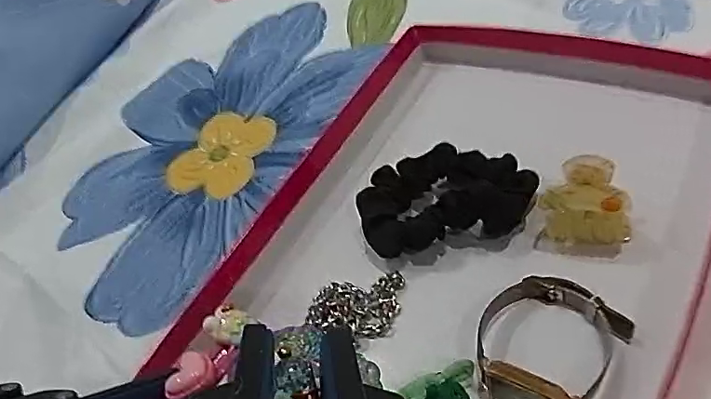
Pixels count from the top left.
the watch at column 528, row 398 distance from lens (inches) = 7.2
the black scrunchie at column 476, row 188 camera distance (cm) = 25.1
